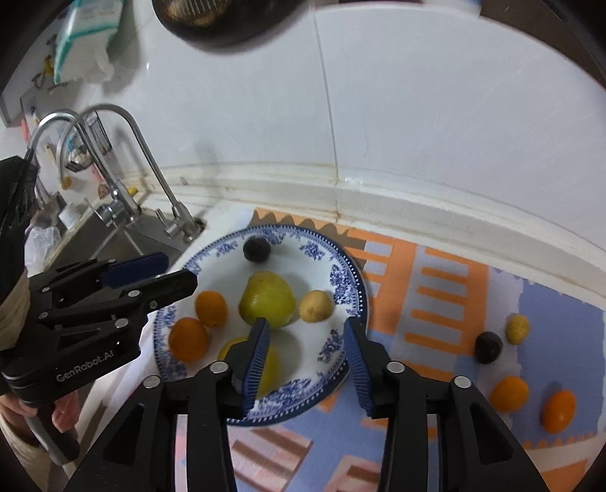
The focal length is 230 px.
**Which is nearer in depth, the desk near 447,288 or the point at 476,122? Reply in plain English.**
In this photo, of the desk near 447,288 and the point at 476,122, the one closer to the camera is the point at 476,122.

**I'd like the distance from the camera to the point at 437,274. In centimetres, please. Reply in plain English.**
The range from the camera to the point at 437,274 is 20.8 cm.

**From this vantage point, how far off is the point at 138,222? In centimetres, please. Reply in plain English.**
The image puts the point at 138,222 at a depth of 43.6 cm.

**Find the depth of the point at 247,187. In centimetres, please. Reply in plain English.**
The distance from the camera to the point at 247,187 is 33.0 cm.

